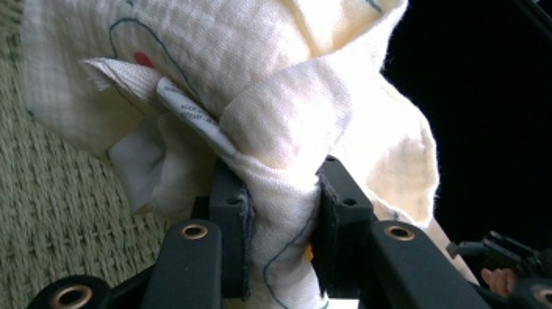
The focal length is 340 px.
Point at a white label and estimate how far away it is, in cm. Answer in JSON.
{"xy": [180, 103], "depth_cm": 9.1}
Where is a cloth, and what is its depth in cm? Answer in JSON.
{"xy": [230, 58], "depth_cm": 8.6}
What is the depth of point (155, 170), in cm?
11.6
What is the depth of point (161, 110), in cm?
10.1
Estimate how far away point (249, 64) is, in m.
0.085
